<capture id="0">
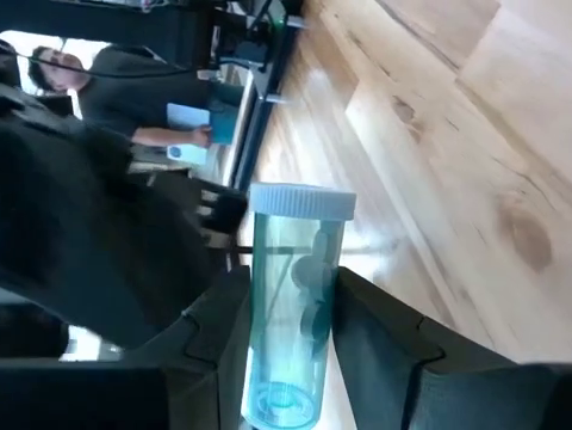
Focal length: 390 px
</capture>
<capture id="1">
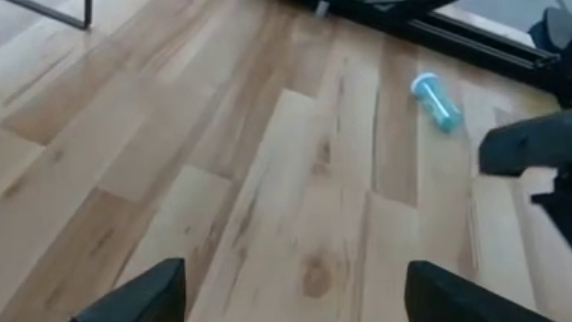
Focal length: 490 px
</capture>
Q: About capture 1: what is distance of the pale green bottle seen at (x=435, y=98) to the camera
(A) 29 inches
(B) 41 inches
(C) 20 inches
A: C
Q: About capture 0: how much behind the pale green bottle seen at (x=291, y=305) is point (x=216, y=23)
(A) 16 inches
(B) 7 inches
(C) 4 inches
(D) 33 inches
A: A
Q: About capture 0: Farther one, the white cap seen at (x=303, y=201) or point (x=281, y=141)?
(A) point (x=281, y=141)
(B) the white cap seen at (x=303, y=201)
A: A
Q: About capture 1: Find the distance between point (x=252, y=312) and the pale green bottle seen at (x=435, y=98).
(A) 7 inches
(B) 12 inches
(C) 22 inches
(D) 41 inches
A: B
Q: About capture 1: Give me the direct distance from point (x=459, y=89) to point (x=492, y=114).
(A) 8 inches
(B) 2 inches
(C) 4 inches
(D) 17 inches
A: B
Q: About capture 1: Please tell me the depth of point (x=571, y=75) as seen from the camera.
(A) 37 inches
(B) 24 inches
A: B
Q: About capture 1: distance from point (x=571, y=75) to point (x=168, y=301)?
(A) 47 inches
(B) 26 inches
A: B
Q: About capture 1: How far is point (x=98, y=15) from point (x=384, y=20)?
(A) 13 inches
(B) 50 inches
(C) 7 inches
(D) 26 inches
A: A
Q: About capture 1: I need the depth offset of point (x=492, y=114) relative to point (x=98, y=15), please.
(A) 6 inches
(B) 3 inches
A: B
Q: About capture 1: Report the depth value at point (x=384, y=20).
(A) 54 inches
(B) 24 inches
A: B
